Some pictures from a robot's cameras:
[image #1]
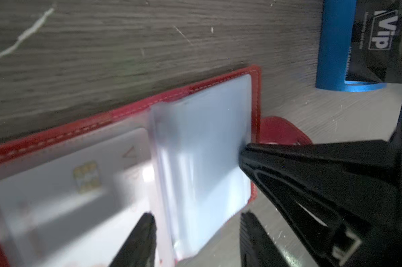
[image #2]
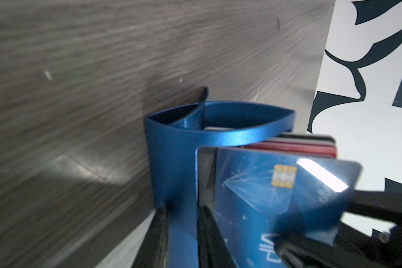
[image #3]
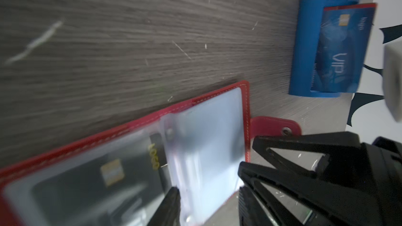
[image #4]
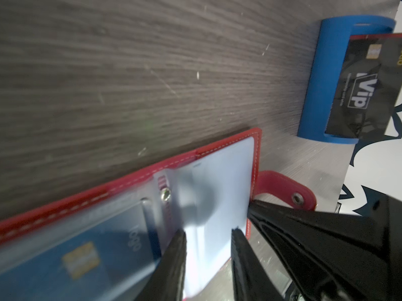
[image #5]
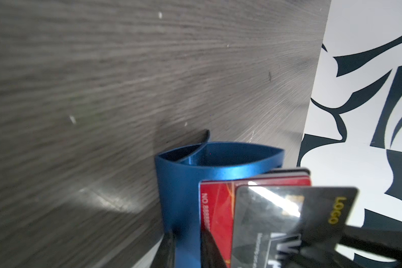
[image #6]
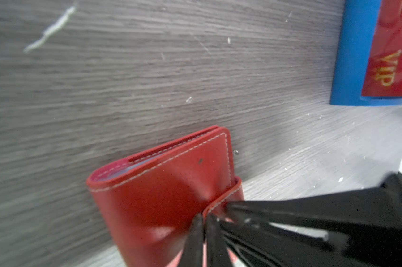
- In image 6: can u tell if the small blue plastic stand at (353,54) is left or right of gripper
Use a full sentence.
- To reach the small blue plastic stand at (353,54), the hand has to go right.
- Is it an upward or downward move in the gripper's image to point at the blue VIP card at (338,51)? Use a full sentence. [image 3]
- To be aimed dead at the blue VIP card at (338,51), I should move in my camera view up.
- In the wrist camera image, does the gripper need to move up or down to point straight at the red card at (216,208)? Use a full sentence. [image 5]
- For pointing at the red card at (216,208), the required shift in the wrist image is up.
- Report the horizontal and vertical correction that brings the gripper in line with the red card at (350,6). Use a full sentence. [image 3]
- Lining up the fingers on the red card at (350,6) means moving them 0.153 metres right and 0.102 metres up.
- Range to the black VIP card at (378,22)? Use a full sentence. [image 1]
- From where the picture was taken, the black VIP card at (378,22) is about 0.186 metres away.
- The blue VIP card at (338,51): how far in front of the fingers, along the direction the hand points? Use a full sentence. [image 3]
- Depth-wise, along the approach, the blue VIP card at (338,51) lies in front of the fingers by 0.123 metres.
